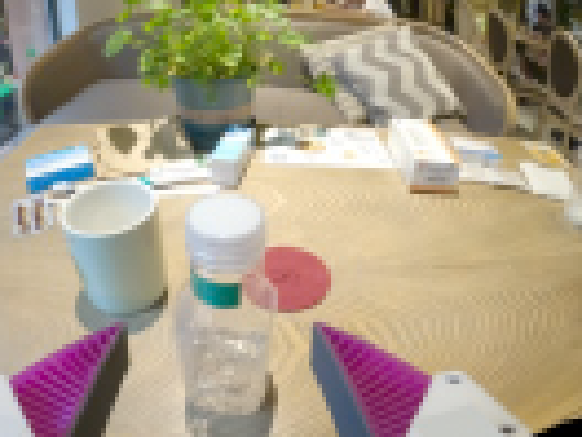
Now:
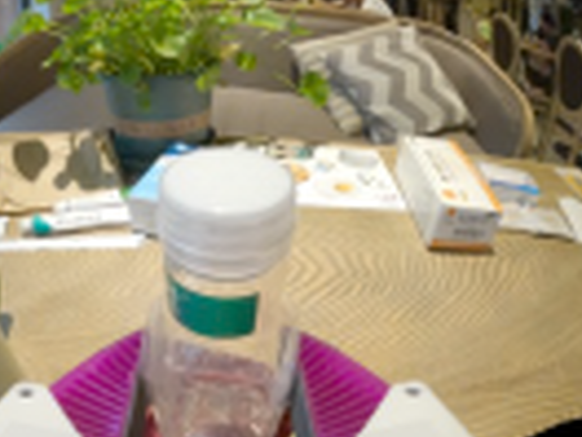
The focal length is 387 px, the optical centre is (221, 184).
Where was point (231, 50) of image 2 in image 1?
[266, 60]
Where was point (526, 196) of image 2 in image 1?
[489, 160]
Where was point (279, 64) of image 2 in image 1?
[291, 63]
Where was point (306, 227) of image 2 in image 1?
[327, 178]
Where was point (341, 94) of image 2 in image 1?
[347, 89]
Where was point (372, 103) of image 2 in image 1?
[373, 96]
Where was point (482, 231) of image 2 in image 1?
[447, 177]
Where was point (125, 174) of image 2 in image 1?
[196, 148]
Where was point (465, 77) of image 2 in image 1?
[455, 70]
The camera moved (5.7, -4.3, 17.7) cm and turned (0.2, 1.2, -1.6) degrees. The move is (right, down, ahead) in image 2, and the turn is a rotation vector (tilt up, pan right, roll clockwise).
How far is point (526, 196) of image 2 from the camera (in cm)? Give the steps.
In image 1: (489, 160)
Lens distortion: too large to triangulate
Estimated depth ≈ 38.6 cm
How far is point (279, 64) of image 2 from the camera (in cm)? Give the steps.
In image 1: (291, 63)
Lens distortion: small
Corrected for the turn = (291, 63) rotated by (-0.2, -1.2, 1.6) degrees = (286, 67)
Disparity in x = 286 - 279 = 7 px, too small to triangulate
Estimated depth ≈ 134.9 cm
